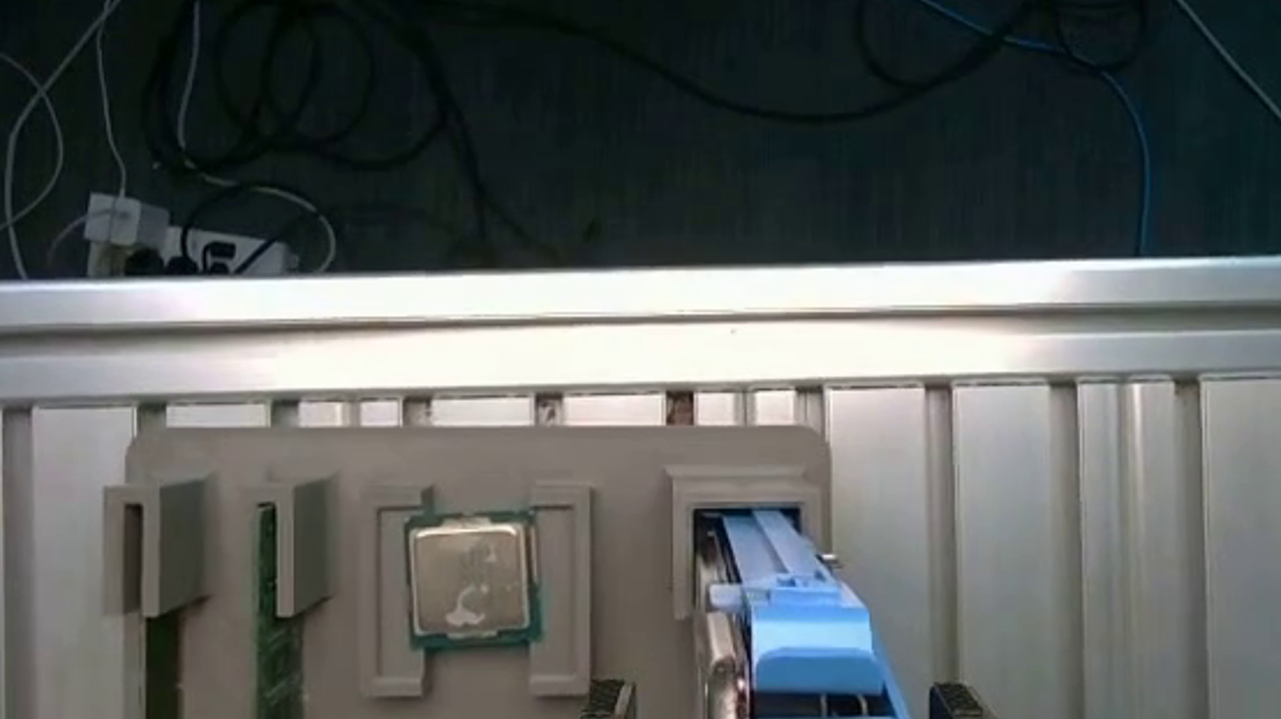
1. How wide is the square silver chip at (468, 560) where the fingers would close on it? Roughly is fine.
0.03 metres
